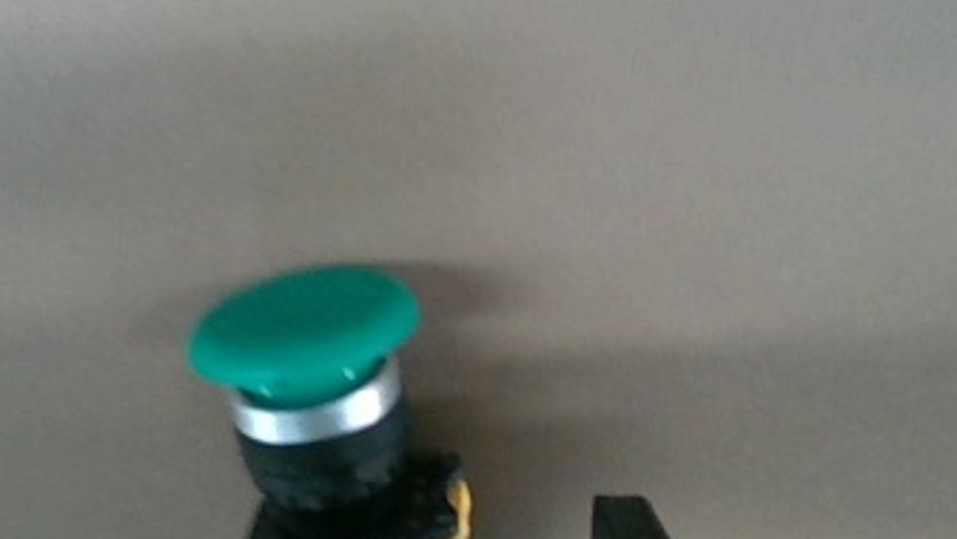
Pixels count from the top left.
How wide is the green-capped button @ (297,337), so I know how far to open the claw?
About 3.9 cm

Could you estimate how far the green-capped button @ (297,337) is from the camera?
About 18.3 cm

